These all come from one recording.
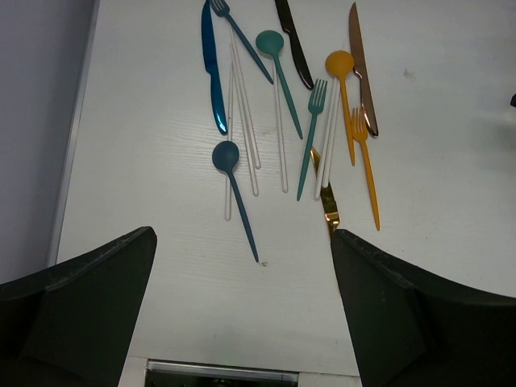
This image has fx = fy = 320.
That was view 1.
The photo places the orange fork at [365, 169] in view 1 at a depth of 451 mm.
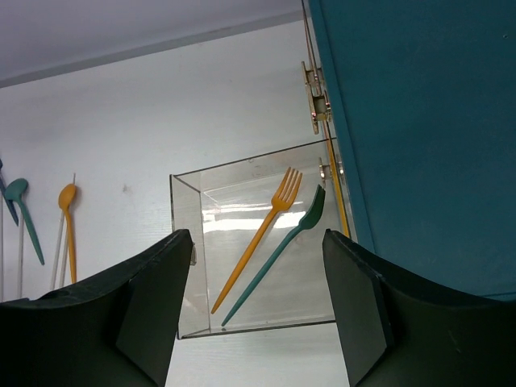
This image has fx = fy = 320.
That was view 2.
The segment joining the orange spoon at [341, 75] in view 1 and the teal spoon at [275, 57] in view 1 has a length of 100 mm.
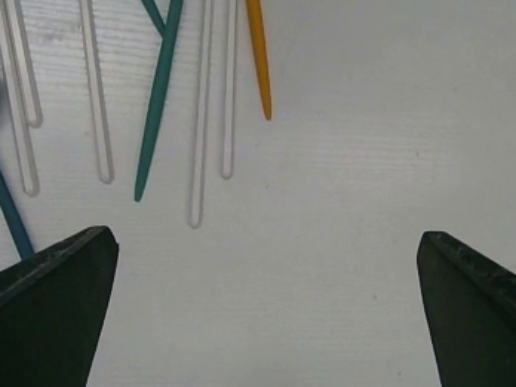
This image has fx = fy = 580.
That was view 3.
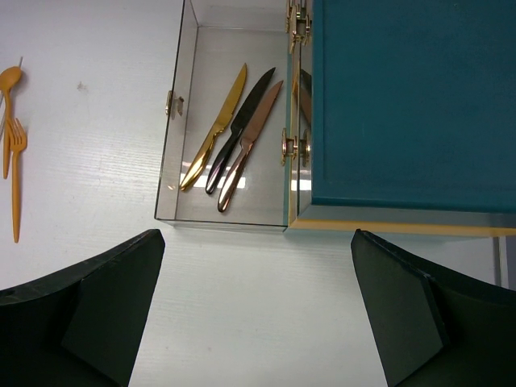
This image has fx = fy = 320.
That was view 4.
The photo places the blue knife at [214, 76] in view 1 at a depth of 460 mm.
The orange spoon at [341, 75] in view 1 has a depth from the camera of 459 mm.
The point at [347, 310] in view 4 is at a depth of 410 mm.
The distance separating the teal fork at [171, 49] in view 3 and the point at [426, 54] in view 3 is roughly 171 mm.
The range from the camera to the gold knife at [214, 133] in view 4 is 461 mm.
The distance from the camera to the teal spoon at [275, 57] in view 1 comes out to 463 mm.
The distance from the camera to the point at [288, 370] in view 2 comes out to 378 mm.
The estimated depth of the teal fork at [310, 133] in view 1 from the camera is 453 mm.
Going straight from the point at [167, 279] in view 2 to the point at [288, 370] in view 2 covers 328 mm.
